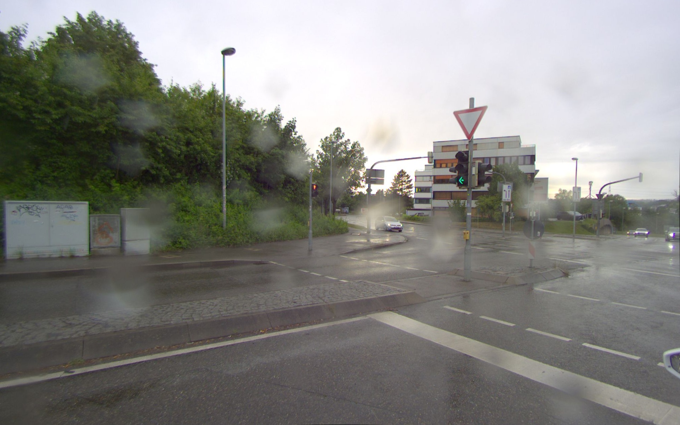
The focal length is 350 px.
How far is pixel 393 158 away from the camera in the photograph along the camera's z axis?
97.8ft

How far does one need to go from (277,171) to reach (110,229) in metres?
12.9

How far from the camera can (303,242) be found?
1643cm

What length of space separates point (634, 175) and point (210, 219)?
40.6 m

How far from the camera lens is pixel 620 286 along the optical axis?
8038 millimetres

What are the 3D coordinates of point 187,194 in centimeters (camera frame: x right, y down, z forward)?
(-726, -92, 1631)

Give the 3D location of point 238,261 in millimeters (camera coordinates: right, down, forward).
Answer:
(-3236, 1394, 10888)

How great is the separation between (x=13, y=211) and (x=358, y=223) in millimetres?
29327

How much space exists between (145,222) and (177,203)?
318cm

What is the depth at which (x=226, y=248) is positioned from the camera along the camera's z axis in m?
15.0

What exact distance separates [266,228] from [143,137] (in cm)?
652

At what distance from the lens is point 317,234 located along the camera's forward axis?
2128 centimetres

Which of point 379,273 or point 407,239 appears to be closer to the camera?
point 379,273

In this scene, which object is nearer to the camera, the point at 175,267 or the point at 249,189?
the point at 175,267

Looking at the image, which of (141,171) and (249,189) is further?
(249,189)

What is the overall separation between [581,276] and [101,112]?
16474 mm

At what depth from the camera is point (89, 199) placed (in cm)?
1239

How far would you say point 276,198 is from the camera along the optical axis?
2375cm

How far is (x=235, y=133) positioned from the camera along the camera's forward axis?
20134mm

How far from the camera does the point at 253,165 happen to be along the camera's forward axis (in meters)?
21.9

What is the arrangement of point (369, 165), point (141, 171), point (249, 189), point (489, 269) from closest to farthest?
point (489, 269) → point (141, 171) → point (249, 189) → point (369, 165)

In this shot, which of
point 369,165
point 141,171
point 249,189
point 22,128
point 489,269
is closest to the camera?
point 489,269

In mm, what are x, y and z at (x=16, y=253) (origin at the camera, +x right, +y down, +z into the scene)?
(-8884, 997, 9504)
